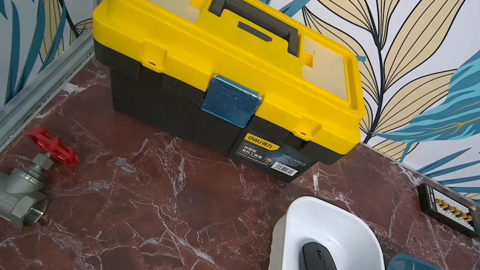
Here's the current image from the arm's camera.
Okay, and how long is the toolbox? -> 13.6 in
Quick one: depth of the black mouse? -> 14.7 in
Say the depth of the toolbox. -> 11.6 in
